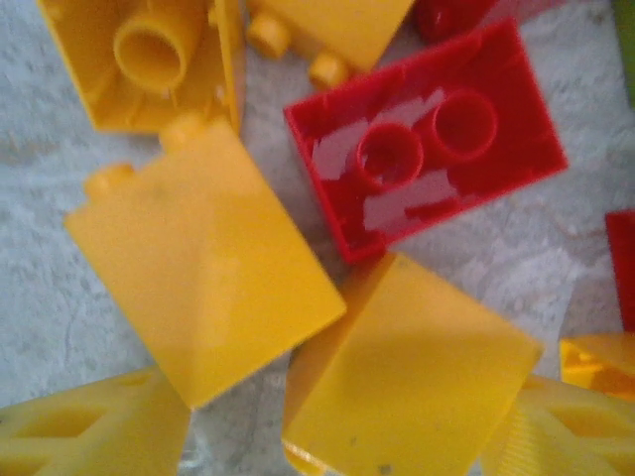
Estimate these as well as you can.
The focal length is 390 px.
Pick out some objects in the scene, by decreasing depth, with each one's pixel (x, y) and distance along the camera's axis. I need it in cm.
yellow toy block: [605, 363], 8.7 cm
red toy block: [395, 152], 8.2 cm
yellow toy block: [342, 39], 7.8 cm
yellow toy block: [133, 65], 7.7 cm
yellow toy block: [417, 376], 6.6 cm
yellow toy block: [194, 247], 6.3 cm

